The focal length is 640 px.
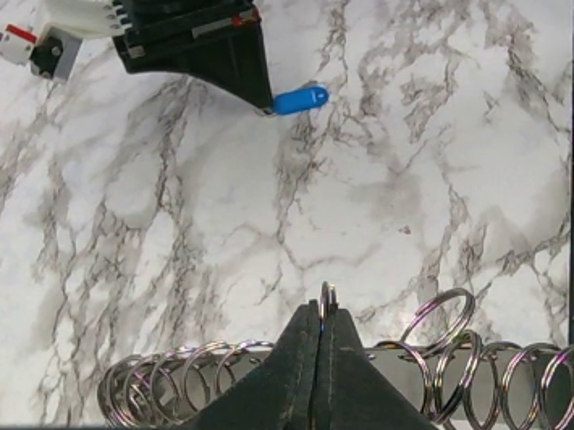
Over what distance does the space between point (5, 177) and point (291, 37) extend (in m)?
0.278

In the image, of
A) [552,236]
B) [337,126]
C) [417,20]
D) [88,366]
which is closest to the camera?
[552,236]

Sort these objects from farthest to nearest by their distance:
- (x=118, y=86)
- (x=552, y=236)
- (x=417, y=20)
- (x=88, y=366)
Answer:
(x=118, y=86) → (x=417, y=20) → (x=88, y=366) → (x=552, y=236)

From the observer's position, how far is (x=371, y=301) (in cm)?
40.4

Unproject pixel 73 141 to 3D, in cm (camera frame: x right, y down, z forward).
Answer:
(-18.5, -6.4, 57.7)

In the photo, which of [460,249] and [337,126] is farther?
[337,126]

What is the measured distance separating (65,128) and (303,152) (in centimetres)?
23.1

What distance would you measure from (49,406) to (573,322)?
33.6 centimetres

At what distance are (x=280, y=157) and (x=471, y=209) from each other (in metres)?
0.156

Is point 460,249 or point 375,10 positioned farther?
point 375,10

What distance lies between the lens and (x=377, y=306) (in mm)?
401

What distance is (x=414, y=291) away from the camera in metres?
0.400

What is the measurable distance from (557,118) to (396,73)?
13.7 centimetres

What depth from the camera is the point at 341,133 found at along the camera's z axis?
0.500 m

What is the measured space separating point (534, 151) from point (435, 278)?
126 mm

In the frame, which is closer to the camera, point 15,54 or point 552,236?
point 552,236

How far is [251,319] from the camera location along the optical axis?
42.0 centimetres

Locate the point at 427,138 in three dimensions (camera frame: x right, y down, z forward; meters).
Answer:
(0.107, -0.058, 0.473)

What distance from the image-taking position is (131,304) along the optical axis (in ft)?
1.488

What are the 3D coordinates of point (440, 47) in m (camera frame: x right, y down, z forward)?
(0.130, -0.141, 0.530)

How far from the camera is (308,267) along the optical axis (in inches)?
17.05

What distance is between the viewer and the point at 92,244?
0.498 meters

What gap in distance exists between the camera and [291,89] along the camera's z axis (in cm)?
54.5
